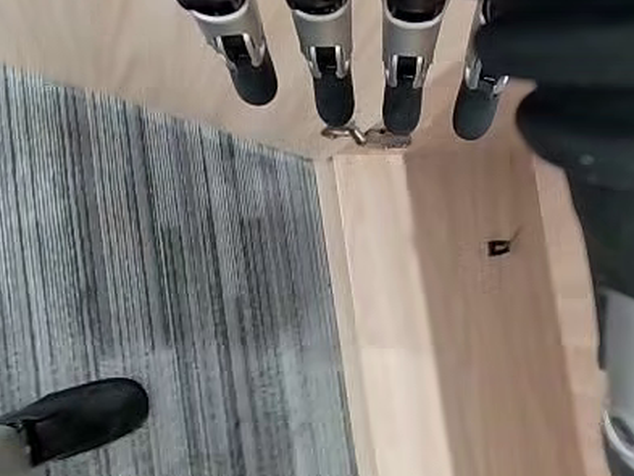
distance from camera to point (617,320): 6.2cm
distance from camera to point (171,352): 61.0cm
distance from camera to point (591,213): 5.7cm
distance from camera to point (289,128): 60.3cm
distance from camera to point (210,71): 49.9cm
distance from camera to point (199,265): 63.4cm
